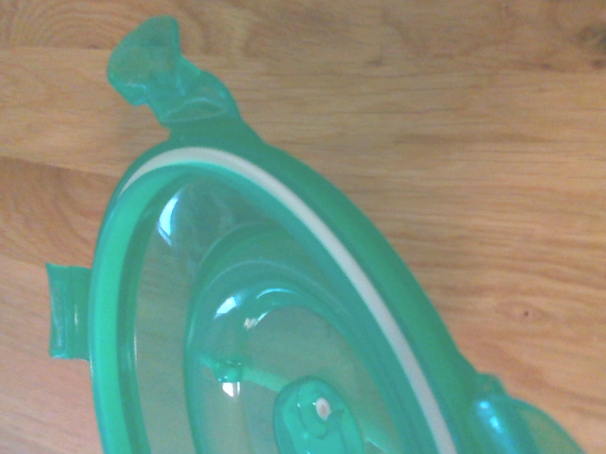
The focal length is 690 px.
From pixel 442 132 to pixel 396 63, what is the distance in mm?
24

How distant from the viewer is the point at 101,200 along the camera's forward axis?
29.7 cm

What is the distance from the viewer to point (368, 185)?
222 mm

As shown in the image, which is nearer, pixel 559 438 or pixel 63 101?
pixel 559 438

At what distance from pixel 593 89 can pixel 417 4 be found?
5.4cm

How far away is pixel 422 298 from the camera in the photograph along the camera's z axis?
208 mm

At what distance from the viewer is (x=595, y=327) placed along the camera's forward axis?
0.20 meters

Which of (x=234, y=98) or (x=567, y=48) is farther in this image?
(x=234, y=98)

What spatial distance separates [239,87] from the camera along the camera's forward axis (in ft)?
0.78

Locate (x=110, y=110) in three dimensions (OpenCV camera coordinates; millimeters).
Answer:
(-76, -46, 280)

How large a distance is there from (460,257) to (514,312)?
2.3 cm

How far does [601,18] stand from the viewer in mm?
172

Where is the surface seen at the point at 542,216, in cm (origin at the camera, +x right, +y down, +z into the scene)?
(6.7, -0.3, 19.5)

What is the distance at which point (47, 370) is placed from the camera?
1.142 ft

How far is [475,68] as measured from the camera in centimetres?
19.3

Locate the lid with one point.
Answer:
(277,398)

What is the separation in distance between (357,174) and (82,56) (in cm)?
13.1
